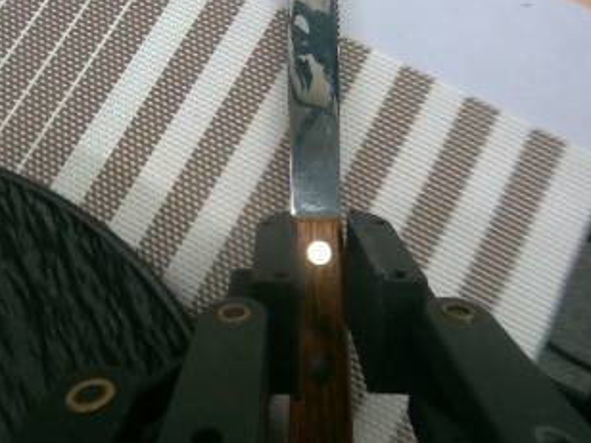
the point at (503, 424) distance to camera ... 5 cm
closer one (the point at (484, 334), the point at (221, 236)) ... the point at (484, 334)
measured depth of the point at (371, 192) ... 13 cm
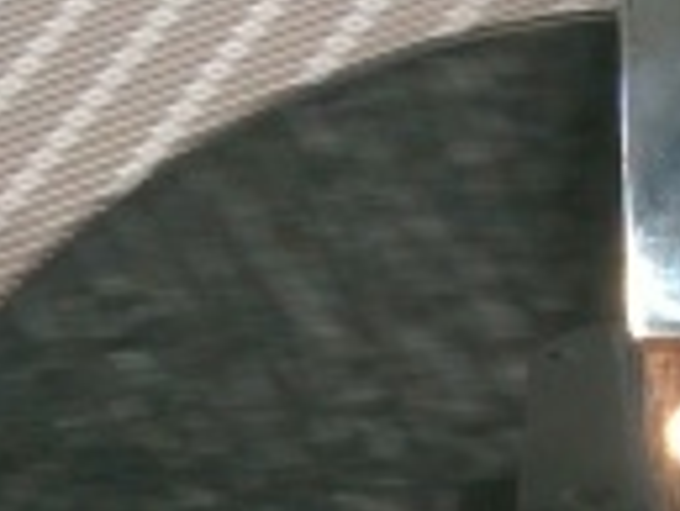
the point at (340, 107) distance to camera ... 15 cm
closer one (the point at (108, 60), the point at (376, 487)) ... the point at (376, 487)
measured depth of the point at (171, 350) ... 14 cm
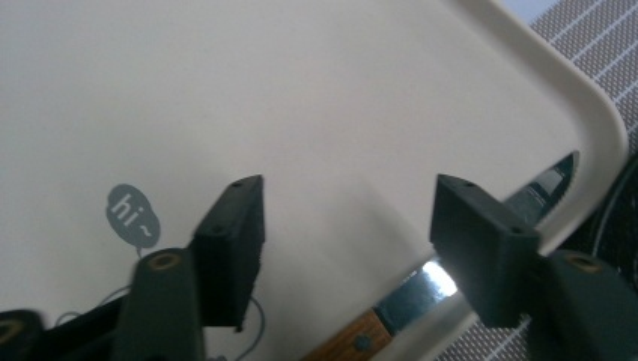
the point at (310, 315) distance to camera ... 13 cm
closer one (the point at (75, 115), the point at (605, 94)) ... the point at (605, 94)
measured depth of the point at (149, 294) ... 6 cm
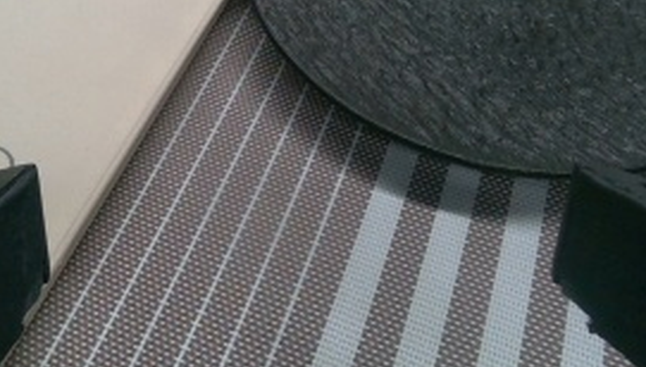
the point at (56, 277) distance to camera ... 16 cm
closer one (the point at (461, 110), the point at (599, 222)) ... the point at (599, 222)
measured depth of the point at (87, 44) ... 20 cm
